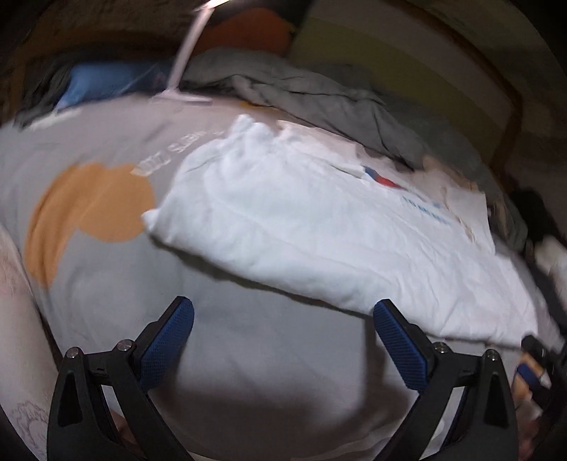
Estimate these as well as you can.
camera to the crumpled grey blanket near (319, 96) distance pls
Measure in centimeters. Leave out the unit.

61.4

Which sits in front relative to the camera, the white T-shirt near (319, 227) or the spot at (142, 300)?

spot at (142, 300)

Quick one: depth of the spot at (132, 323)? Measure in centimeters. Leave out the unit.

8.1

I want the one farther from the camera, the spot at (142, 254) or the spot at (315, 416).

spot at (142, 254)

Tell me by how much the spot at (287, 89) is farther from the camera than the spot at (178, 131). Measure in centimeters. Leave out the unit.

39.5

camera to the spot at (193, 351) distance pls
Measure in centimeters. Leave out the unit.

8.5

Between the crumpled grey blanket near (319, 96) and the white T-shirt near (319, 227), what's the distance? Measure in centimeters. Leave out the unit.

66.9

